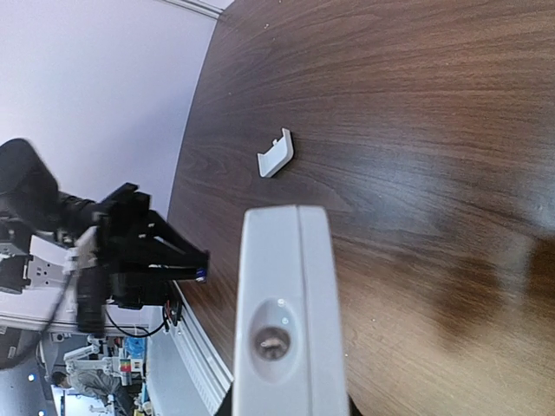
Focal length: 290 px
<question>I want to know how far the point at [128, 393] is from the camera.</question>
<answer>269.7 centimeters.</answer>
<question>I want to know how far the point at [86, 382] is from the camera.</question>
<answer>245.5 centimeters.</answer>
<question>I want to know how far the point at [400, 182] is from the camera.</question>
<answer>20.2 centimeters.</answer>
<question>I want to know how far the point at [428, 210] is from the camera.</question>
<answer>18.1 centimeters.</answer>
<question>I want to know how far the point at [94, 342] is from the camera.</question>
<answer>112.5 centimeters.</answer>
<question>I want to know how far the point at [202, 381] is from the camera.</question>
<answer>44.3 centimeters.</answer>
<question>Please estimate how far the point at [94, 342] lies from the point at [428, 210].</question>
<answer>153.5 centimeters.</answer>
